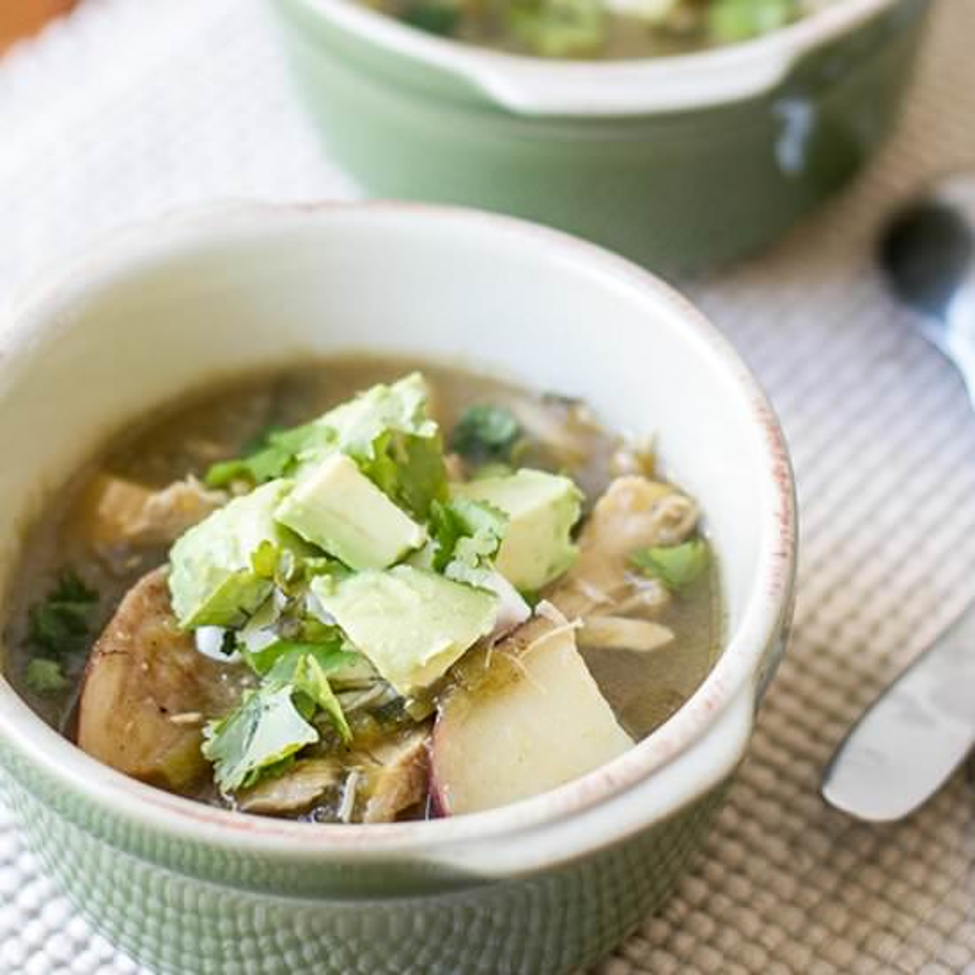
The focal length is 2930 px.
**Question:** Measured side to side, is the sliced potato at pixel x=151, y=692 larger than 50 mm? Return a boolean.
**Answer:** false

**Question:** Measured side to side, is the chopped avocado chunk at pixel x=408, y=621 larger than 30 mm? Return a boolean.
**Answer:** false

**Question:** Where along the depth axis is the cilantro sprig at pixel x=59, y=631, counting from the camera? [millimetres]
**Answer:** 469 mm

